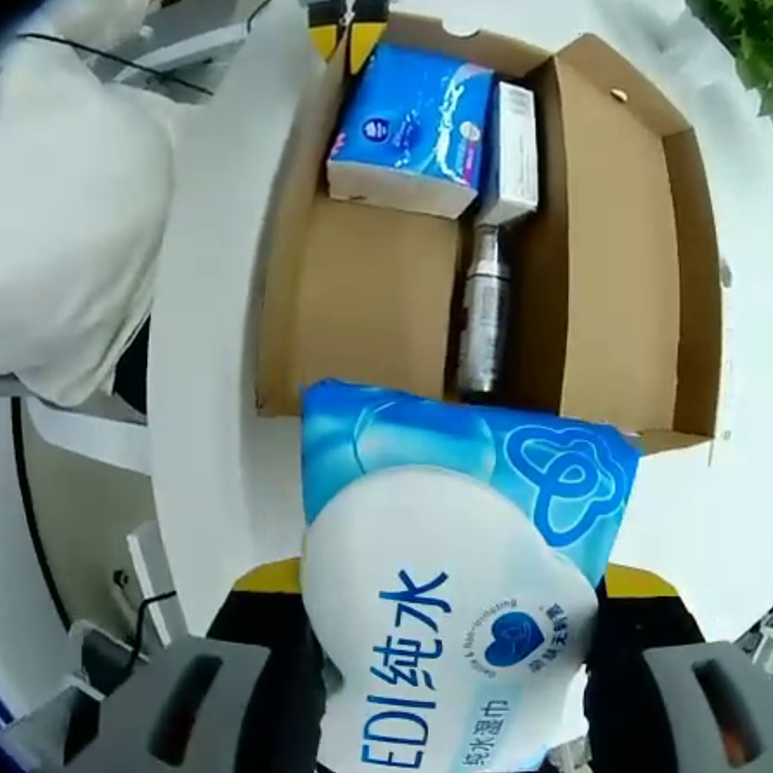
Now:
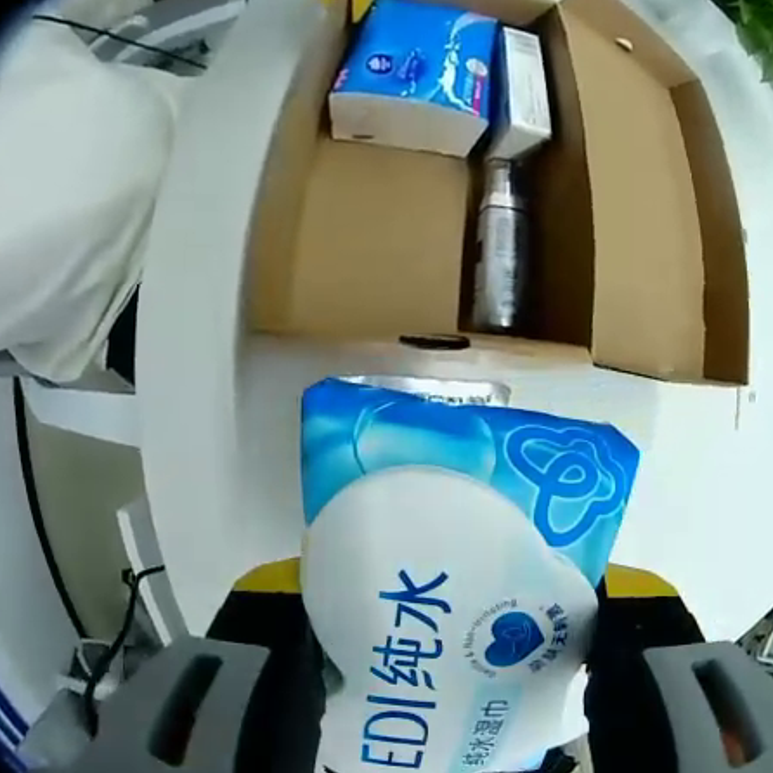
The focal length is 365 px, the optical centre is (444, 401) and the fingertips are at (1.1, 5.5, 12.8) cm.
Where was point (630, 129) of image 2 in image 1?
[616, 190]
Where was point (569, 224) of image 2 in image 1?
[549, 295]
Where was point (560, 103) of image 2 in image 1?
[549, 164]
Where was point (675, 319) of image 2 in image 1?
[647, 376]
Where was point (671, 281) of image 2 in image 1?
[645, 338]
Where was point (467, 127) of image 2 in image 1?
[457, 196]
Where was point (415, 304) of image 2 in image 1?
[403, 367]
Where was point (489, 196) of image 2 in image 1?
[477, 264]
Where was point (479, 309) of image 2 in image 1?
[462, 374]
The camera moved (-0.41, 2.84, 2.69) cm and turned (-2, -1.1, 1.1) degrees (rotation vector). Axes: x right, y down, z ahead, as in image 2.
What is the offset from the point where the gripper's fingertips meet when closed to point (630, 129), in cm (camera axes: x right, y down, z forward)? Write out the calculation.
In image 1: (616, 190)
Lens distortion: too large to triangulate
Estimated depth ≈ 17.1 cm
Right of the camera ≈ 12.6 cm
Down from the camera ≈ -18.5 cm
Offset = (right, down, depth) - fingertips = (12.6, -18.5, 17.1) - (1.1, 5.5, 12.8) = (11.5, -24.0, 4.3) cm
Between the fingers? no
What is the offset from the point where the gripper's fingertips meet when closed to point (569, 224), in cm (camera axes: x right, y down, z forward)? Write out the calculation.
In image 1: (549, 295)
Lens distortion: too large to triangulate
Estimated depth ≈ 17.4 cm
Right of the camera ≈ 6.8 cm
Down from the camera ≈ -9.7 cm
Offset = (right, down, depth) - fingertips = (6.8, -9.7, 17.4) - (1.1, 5.5, 12.8) = (5.7, -15.2, 4.6) cm
Between the fingers? no
